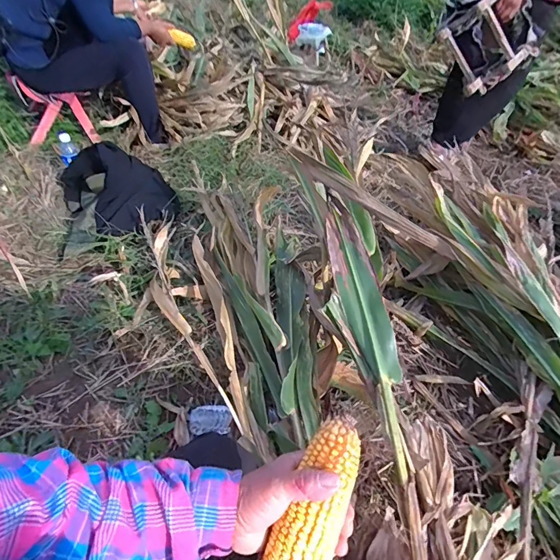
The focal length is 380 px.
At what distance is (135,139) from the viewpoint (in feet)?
5.576

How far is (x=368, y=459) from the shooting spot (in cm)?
86.5

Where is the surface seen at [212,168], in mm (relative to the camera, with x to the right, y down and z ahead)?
(-260, -433, 1493)

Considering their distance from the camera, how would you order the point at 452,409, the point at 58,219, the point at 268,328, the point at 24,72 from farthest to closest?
the point at 24,72 > the point at 58,219 > the point at 452,409 > the point at 268,328

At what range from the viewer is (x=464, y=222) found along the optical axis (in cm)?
116.9

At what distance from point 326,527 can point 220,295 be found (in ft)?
2.283

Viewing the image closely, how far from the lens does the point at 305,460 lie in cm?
33.0

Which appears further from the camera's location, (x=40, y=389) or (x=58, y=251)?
(x=58, y=251)

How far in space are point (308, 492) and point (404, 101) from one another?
2.778 meters

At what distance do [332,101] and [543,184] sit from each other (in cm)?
117.3

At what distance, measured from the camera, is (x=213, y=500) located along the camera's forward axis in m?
0.321

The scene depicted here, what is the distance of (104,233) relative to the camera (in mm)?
1127

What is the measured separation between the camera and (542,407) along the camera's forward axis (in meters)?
0.889

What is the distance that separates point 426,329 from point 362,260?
0.457 m

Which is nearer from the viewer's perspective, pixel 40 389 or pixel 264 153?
pixel 40 389

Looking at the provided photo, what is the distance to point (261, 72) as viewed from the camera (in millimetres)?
1874

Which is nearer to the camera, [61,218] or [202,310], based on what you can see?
[202,310]

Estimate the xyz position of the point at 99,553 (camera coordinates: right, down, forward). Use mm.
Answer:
(-137, 207, 291)

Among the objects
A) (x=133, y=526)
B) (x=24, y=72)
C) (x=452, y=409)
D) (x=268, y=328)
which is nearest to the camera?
(x=133, y=526)

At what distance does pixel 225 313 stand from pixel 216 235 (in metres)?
0.279

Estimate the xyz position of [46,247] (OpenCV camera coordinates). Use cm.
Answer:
(-77.8, -10.8, 128.3)

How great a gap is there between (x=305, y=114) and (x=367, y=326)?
58.01 inches

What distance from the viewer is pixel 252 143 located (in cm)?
176.4
